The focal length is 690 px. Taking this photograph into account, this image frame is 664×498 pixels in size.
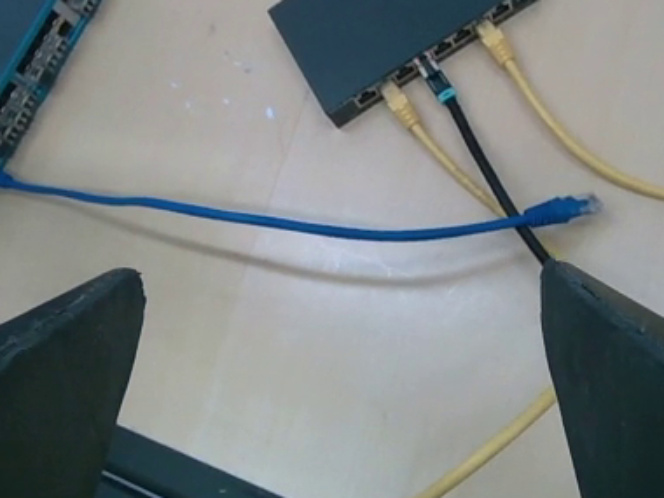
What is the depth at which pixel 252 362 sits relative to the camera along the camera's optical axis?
0.435 meters

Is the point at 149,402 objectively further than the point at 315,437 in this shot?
Yes

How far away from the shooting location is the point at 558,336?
5.39 inches

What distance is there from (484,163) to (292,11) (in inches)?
6.81

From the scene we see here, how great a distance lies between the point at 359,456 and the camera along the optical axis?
399 millimetres

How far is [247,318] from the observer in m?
0.444

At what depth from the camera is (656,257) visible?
0.368 metres

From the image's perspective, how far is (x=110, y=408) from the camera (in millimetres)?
136

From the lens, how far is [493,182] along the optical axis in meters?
0.395

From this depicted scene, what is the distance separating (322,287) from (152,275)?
0.123 metres

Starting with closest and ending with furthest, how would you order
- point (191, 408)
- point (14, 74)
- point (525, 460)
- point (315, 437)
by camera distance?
point (525, 460) < point (315, 437) < point (191, 408) < point (14, 74)

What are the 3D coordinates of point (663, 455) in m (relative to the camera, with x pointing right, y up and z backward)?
(0.043, -0.027, -0.090)

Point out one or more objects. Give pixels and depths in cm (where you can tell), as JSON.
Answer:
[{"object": "switch port", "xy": [462, 35], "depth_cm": 42.4}, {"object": "blue cable", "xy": [275, 221]}]

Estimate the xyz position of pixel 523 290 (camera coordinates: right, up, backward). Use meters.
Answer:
(0.108, -0.023, -0.389)

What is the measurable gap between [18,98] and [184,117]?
0.460 ft

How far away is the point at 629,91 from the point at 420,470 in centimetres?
24.9

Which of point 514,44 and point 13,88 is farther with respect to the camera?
point 13,88

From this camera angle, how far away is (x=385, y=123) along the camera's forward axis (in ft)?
1.460
